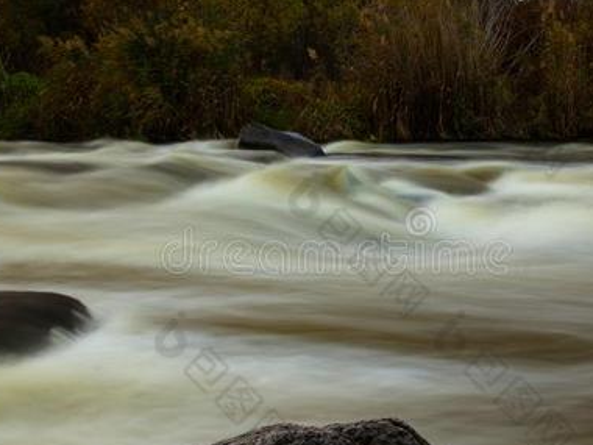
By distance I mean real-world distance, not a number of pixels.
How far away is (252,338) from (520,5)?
13.9 meters

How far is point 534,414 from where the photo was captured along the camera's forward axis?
3649mm

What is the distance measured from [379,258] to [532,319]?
200cm

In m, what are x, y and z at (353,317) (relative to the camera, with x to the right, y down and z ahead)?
(0.26, 0.44, 5.17)

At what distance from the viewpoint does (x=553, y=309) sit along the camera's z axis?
5.40 metres

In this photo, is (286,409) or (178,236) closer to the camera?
(286,409)

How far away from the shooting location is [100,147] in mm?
14187

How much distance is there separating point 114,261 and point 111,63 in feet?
34.7

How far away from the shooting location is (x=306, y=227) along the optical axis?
8257mm

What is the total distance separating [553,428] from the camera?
3.51 metres

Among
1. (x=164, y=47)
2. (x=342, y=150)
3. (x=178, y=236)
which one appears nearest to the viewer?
(x=178, y=236)

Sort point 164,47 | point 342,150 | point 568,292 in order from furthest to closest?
point 164,47 > point 342,150 > point 568,292

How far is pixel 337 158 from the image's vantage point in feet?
41.0

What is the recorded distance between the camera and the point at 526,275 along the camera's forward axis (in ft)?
20.9

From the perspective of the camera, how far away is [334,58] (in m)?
27.3

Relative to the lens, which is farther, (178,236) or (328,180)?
(328,180)

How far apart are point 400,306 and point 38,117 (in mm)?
12553

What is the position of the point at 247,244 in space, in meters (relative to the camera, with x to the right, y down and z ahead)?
(-0.33, 0.15, 7.49)

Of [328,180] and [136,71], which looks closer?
[328,180]

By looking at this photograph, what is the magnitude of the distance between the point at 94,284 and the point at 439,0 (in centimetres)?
1058

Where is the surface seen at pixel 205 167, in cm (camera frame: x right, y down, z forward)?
(-87, -52, 1080)

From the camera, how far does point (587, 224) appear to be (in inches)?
322

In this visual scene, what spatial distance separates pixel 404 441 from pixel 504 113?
44.9ft
